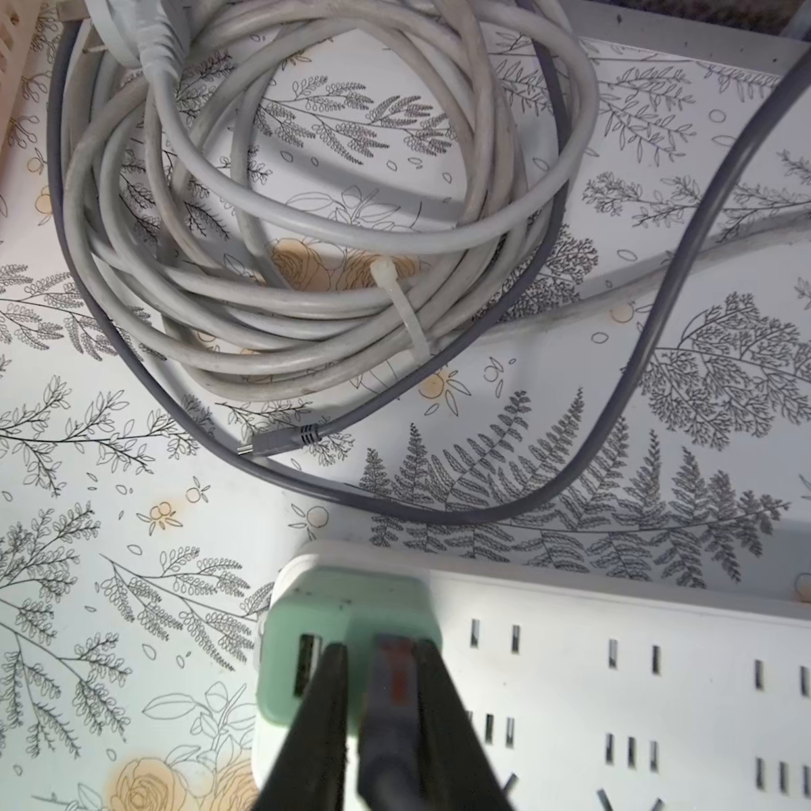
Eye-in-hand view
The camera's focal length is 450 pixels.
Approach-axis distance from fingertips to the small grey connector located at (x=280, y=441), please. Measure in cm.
10.1 cm
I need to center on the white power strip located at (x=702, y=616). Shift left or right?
Right
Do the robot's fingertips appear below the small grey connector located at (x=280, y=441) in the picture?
Yes
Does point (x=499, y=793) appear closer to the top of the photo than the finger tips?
No
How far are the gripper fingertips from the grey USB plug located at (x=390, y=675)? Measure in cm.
1.1 cm
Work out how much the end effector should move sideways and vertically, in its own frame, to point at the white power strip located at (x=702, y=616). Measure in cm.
Right: 10.2 cm / down: 3.0 cm
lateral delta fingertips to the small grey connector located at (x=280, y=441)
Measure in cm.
Left: 4.1 cm
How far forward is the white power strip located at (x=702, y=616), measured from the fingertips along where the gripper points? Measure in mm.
38 mm
